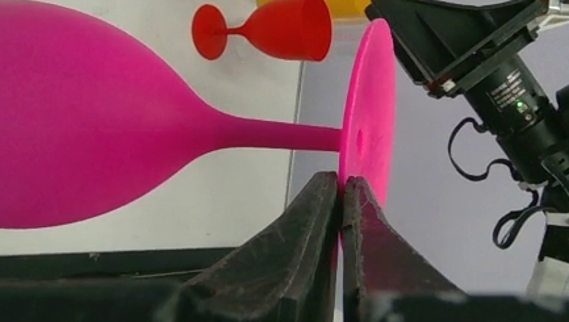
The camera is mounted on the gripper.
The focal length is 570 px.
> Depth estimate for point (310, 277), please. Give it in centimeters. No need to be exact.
I'd estimate 8 centimeters.
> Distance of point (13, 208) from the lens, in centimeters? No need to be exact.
19 centimeters, roughly.
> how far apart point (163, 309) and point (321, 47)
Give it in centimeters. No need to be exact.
About 69 centimeters.
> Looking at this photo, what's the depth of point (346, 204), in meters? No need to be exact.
Roughly 0.12 meters from the viewpoint.
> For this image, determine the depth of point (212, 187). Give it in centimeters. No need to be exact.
Around 81 centimeters.
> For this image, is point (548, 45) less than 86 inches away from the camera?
Yes.
